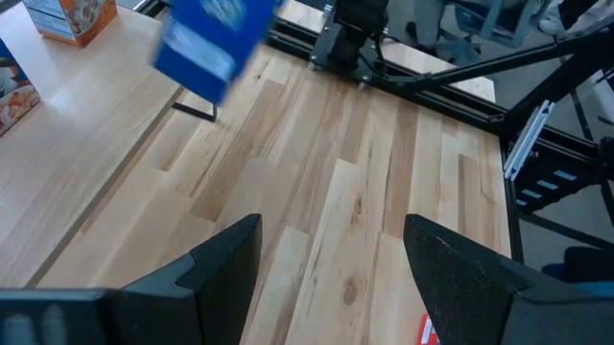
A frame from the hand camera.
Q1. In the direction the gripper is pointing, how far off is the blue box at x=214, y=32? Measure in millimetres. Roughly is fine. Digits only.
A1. 72

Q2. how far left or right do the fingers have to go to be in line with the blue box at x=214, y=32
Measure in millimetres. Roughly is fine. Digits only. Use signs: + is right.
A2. -57

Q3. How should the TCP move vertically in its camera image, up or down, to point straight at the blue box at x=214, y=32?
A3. up

